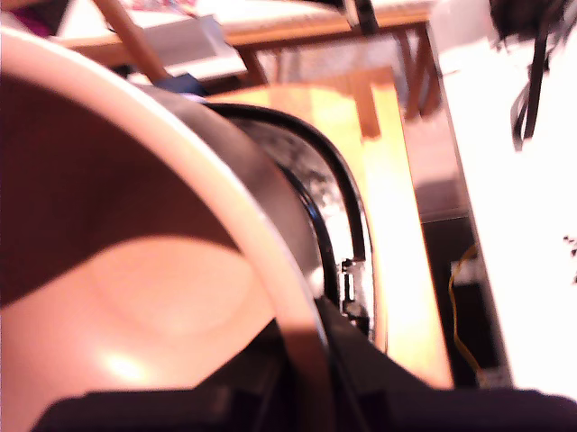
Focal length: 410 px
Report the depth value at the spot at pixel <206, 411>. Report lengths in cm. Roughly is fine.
6 cm
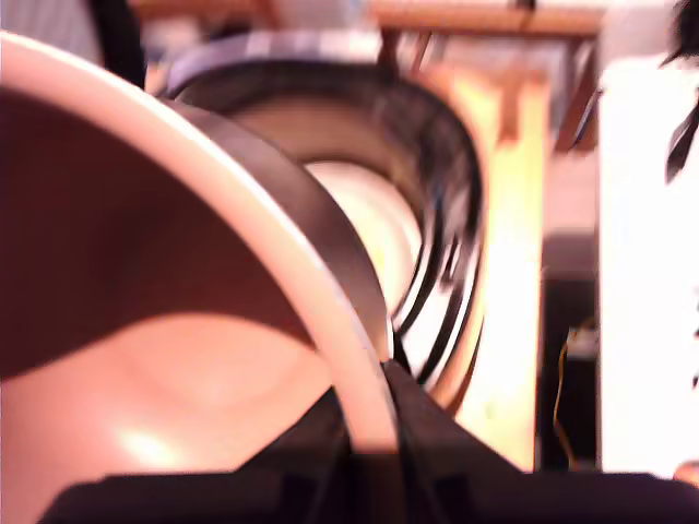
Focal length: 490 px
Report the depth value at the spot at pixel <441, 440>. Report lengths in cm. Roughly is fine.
9 cm
